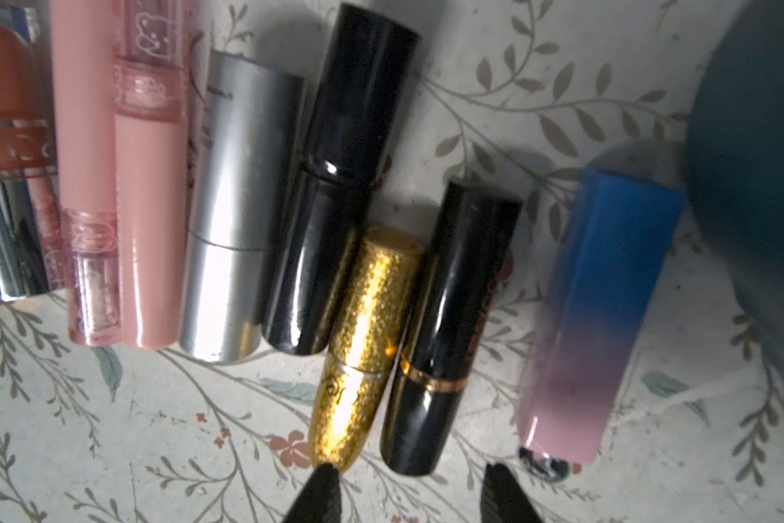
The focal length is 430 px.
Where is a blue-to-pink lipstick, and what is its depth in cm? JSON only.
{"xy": [600, 314], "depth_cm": 10.1}
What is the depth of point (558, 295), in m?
0.109
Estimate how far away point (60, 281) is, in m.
0.128
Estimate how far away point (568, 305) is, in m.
0.103
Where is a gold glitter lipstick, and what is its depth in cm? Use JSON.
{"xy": [366, 346], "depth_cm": 11.6}
